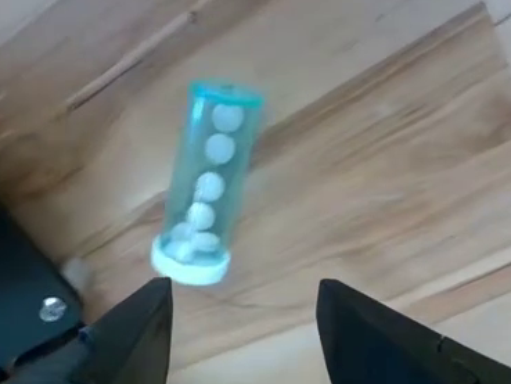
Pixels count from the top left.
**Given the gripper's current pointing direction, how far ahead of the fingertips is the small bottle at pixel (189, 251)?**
1.8 in

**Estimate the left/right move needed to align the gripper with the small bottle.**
Left by 0.7 in

